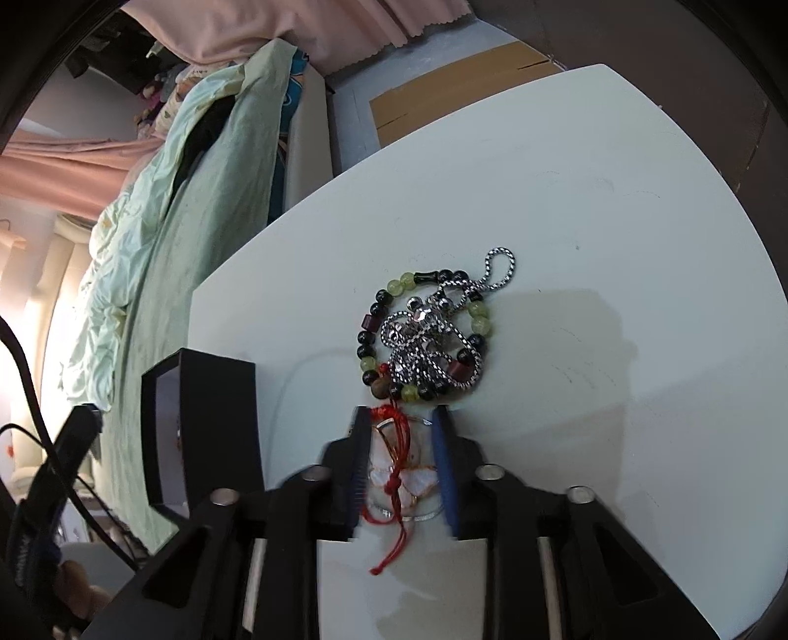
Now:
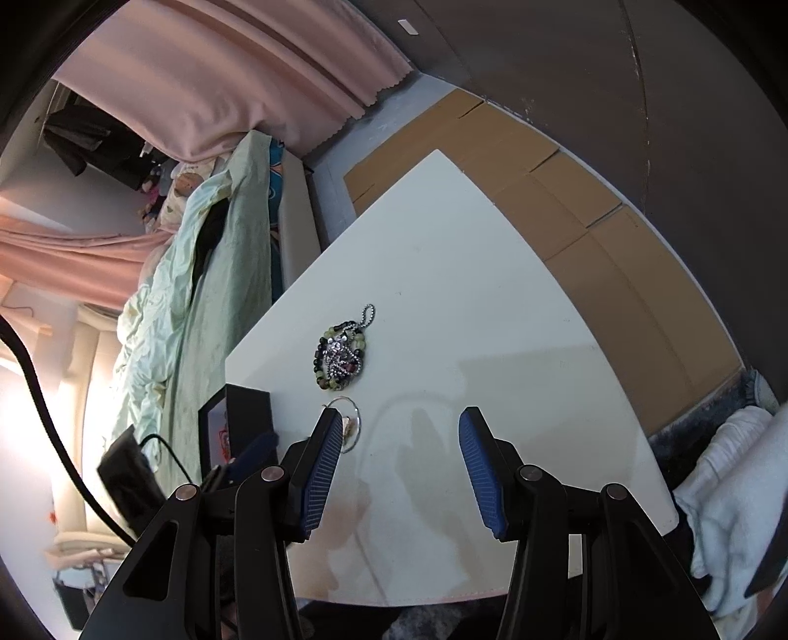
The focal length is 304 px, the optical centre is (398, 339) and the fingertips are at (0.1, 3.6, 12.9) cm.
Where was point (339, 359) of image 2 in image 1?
[429, 345]
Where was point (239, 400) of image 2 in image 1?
[200, 371]
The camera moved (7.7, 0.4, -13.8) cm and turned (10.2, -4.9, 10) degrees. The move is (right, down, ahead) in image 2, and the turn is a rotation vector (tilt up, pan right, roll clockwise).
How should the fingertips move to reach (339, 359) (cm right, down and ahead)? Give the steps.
Same point in image 1: (429, 345)
Lens distortion: small
Corrected for the turn = (429, 345) rotated by (-10.2, 4.9, -10) degrees = (462, 392)
Parallax in x = 462 - 339 = 123 px
Pixels from centre = 462 - 398 = 64 px
Depth = (focal length × move right - pixels from centre × move ahead) / parallax = (304 × 7.7 - 64 × (-13.8)) / 123 = (2340.8 - (-883.2)) / 123 = 3224 / 123 = 26.2 cm
Right of the camera = (x - centre x) × depth / focal length = (339 - 398) × 26.2 / 304 = -5.1 cm
Down from the camera = (y - centre y) × depth / focal length = (359 - 339) × 26.2 / 304 = 1.7 cm
Offset = (right, down, depth) - fingertips = (-5.1, 1.7, 26.2) - (0.1, 3.6, 12.9) = (-5.2, -1.9, 13.3) cm
Between the fingers? no
